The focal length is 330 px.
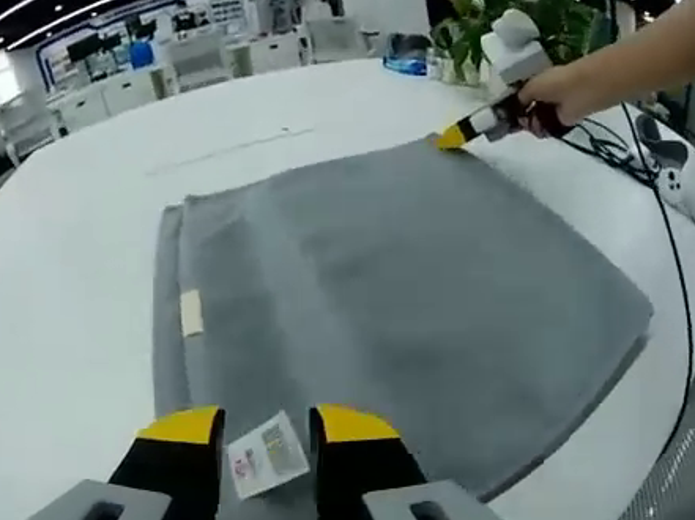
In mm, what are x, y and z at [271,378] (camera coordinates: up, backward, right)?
(-71, -186, -43)

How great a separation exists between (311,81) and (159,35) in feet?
9.458

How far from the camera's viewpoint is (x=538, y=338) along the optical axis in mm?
205

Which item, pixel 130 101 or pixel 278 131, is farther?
pixel 130 101

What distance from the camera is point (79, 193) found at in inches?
15.30

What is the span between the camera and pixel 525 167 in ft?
1.294

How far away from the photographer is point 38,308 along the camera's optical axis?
8.46 inches

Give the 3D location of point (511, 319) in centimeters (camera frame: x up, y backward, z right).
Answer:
(-4.1, -21.8, 12.0)

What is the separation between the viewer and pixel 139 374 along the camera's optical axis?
0.592 feet

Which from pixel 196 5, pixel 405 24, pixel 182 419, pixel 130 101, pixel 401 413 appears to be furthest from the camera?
pixel 196 5

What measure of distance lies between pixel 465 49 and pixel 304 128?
1.375ft

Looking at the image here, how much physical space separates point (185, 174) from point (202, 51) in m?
2.466

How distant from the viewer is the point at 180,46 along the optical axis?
202.4 centimetres

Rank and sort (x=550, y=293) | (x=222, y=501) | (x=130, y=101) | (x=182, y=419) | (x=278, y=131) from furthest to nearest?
(x=130, y=101), (x=278, y=131), (x=550, y=293), (x=222, y=501), (x=182, y=419)

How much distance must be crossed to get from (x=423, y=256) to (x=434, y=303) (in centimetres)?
4.9

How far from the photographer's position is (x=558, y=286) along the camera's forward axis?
0.788 feet

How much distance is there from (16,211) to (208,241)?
0.470 metres

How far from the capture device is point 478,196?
1.103ft

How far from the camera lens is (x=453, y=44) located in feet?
1.993

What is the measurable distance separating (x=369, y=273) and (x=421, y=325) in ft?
0.194

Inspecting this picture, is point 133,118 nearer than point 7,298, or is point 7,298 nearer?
point 7,298

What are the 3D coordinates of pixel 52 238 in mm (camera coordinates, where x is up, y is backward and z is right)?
(27, -300, -367)

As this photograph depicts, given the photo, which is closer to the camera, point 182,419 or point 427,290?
point 182,419
